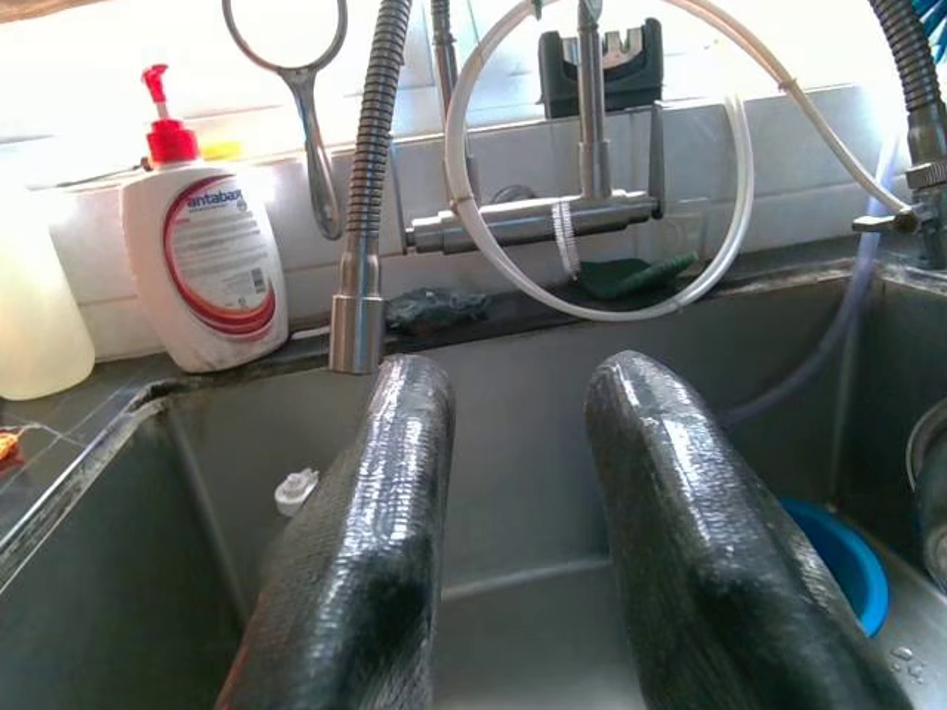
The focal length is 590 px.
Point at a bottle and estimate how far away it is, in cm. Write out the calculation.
Pixel: (196, 222)
Edges: (152, 66), (233, 366)
Apparent span = sqrt((233 - 152)^2 + (366 - 66)^2) = 311 px
Physical span ≈ 19.4 cm
Depth = focal length * physical span / apparent span = 590 * 19.4 / 311 = 36.8 cm
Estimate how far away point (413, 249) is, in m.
0.429
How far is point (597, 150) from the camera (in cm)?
41.0
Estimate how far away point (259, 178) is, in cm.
43.0
